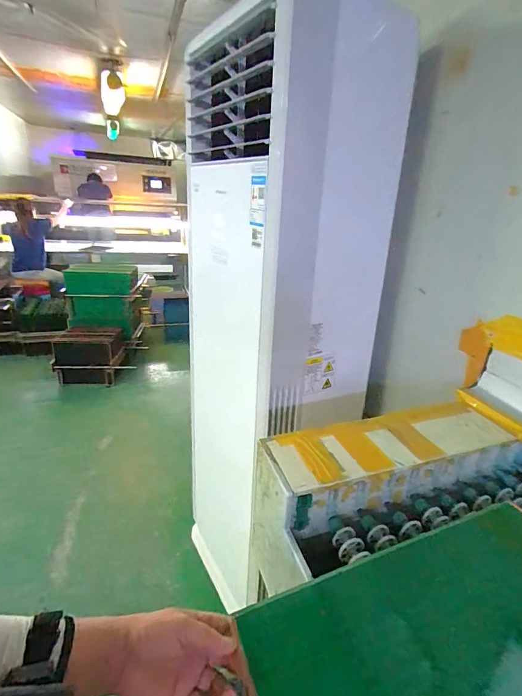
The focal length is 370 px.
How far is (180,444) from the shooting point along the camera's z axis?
238.2 cm

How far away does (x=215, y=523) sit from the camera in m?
1.697

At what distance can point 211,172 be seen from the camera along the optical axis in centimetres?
108.9

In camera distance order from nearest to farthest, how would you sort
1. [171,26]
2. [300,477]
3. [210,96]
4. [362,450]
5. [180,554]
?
[300,477] → [362,450] → [210,96] → [180,554] → [171,26]

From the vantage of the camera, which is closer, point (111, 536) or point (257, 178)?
point (257, 178)

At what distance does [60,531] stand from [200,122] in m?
1.768

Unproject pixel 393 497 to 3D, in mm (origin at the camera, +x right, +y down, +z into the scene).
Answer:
(239, 267, 675)

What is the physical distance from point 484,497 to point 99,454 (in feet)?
7.294

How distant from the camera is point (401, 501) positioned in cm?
69.0

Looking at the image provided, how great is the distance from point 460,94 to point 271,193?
1.711 feet

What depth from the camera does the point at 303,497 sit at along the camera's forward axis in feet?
1.968

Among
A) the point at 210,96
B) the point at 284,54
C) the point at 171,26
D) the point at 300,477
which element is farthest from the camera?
the point at 171,26

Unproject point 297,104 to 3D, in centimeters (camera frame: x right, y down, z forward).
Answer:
(8.0, -53.6, 79.0)

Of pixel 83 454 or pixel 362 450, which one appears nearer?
pixel 362 450

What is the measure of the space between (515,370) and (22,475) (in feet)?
8.000

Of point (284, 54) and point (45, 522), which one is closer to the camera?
point (284, 54)

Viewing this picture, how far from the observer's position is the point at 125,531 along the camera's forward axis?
1.809 m

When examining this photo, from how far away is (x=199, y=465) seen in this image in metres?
1.729

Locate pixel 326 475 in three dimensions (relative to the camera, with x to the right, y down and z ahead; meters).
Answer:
(0.106, 0.202, 0.601)

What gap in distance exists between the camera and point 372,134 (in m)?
0.939

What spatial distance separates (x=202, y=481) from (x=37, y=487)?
1.013m

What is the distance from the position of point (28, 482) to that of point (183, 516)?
0.929 metres

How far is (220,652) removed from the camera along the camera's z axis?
0.439 metres
